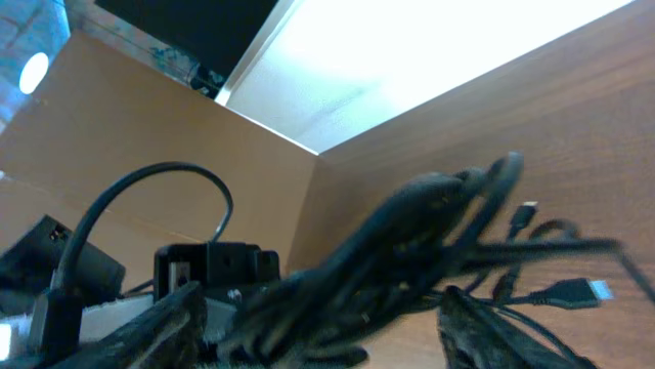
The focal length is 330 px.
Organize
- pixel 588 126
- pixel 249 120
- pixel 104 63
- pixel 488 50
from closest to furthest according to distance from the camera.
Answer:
pixel 588 126
pixel 488 50
pixel 104 63
pixel 249 120

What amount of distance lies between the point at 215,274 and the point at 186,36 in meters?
1.000

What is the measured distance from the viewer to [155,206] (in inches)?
35.29

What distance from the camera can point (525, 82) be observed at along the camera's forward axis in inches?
22.54

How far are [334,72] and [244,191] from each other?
0.469 metres

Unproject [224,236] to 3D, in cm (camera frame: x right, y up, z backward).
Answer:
(-29.5, -15.7, -97.8)

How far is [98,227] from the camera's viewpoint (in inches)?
32.42

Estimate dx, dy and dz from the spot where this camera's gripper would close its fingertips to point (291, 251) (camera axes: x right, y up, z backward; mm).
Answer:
(-109, -186, -976)

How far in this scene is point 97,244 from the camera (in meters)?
0.815

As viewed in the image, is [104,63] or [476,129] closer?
[476,129]

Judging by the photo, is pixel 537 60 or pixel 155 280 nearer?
pixel 155 280

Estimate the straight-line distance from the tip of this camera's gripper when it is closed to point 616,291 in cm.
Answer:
42.4

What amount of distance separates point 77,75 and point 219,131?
384 mm

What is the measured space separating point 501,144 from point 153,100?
896 mm

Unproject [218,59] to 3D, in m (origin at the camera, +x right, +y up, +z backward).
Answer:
(-0.334, 0.385, -1.038)

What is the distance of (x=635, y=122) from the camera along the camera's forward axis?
0.411m

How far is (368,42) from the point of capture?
67.0 cm

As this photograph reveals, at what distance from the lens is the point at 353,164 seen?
96.2cm

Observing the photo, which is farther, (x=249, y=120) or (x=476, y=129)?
(x=249, y=120)

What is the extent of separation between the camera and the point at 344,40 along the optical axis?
0.684 meters

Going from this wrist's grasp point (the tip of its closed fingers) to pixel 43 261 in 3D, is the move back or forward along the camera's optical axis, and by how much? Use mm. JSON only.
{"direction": "forward", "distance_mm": 86}

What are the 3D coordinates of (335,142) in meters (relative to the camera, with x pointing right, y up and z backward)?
(0.034, 0.131, -1.094)

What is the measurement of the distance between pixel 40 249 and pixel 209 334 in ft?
0.377

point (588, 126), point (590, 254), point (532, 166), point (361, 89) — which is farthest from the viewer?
point (361, 89)

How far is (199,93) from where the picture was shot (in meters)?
1.018

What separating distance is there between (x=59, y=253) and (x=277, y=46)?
2.173ft

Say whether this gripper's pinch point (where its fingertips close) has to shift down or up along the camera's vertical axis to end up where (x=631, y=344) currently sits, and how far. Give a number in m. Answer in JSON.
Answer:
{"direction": "down", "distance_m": 0.129}
